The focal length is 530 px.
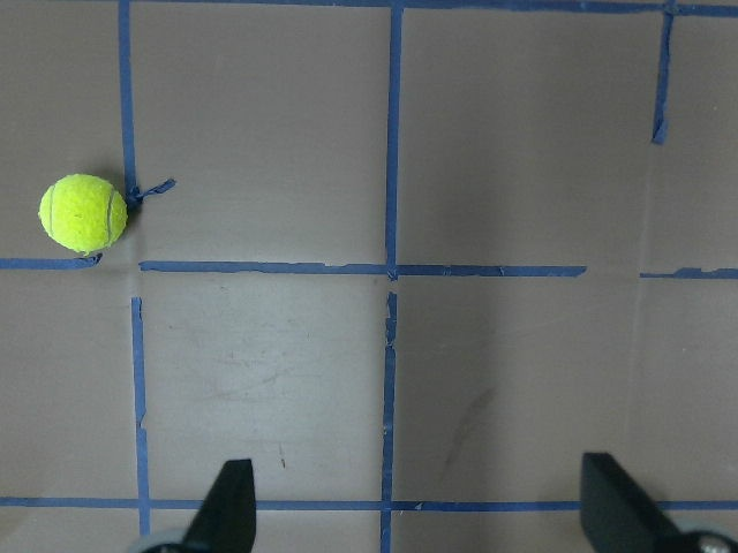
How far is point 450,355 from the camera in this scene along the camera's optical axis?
1.686 feet

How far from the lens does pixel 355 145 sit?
1.592 feet

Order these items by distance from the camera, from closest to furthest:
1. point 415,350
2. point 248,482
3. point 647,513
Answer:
point 647,513 < point 248,482 < point 415,350

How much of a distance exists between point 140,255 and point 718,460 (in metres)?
0.602

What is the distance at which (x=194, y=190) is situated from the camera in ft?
1.600

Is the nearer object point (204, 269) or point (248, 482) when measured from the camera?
point (248, 482)

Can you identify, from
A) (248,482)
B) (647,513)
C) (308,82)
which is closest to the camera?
(647,513)

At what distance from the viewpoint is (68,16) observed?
18.29 inches

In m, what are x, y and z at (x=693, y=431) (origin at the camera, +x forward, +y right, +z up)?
(0.530, 0.319, -0.156)

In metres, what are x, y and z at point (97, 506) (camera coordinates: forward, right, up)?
(0.528, -0.275, -0.230)

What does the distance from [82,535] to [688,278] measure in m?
0.648

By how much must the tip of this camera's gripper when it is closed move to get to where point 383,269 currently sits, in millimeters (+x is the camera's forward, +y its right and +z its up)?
(341, -3, 65)

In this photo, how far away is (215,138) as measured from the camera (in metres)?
0.482

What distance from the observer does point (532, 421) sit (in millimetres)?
525

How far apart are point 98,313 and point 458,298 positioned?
0.340m

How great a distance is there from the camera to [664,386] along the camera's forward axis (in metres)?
0.523

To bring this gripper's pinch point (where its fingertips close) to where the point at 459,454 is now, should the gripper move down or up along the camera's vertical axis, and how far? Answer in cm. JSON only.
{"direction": "down", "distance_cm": 11.9}

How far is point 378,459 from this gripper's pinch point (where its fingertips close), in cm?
38.7

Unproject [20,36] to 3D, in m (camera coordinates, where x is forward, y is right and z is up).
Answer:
(0.466, -0.311, 0.211)

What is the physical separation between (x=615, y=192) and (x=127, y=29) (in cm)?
46.3

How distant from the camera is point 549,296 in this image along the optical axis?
1.667ft

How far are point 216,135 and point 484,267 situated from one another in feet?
0.903

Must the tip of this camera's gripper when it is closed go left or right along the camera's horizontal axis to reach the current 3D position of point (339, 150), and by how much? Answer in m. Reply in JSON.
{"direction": "left", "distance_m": 0.043}

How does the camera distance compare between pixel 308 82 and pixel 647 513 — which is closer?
pixel 647 513

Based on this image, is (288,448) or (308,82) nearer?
(308,82)

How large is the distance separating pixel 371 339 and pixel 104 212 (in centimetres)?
25.8

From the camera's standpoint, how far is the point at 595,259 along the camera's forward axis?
0.504 m
